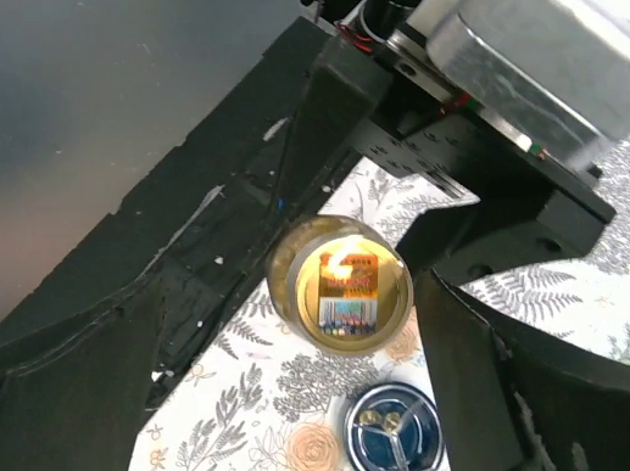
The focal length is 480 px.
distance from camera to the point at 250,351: 36.3 centimeters.
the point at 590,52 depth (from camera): 8.2 centimeters.
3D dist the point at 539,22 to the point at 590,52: 1.0 centimeters.
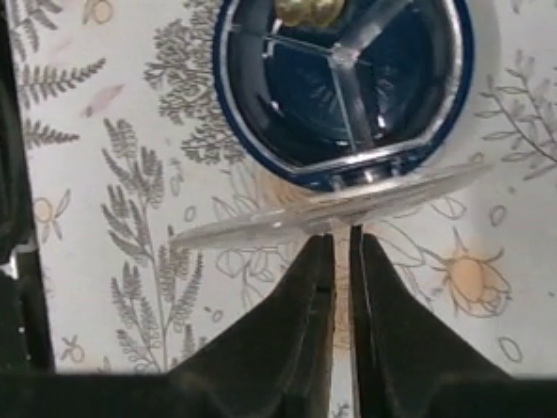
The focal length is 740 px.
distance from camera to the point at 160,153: 24.4 centimeters.
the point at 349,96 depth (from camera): 21.0 centimeters.
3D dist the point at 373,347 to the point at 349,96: 12.8 centimeters.
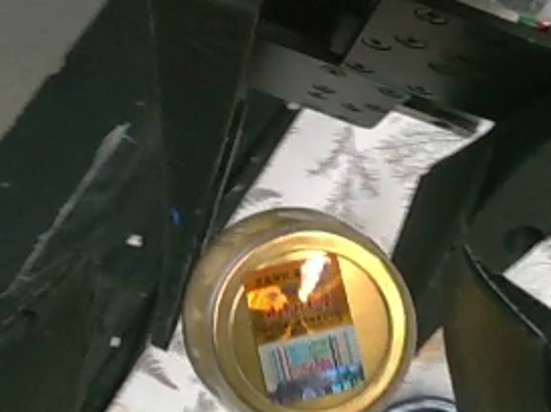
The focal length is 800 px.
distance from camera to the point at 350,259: 15.0 centimeters.
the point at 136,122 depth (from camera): 43.1 centimeters.
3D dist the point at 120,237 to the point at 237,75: 27.2 centimeters.
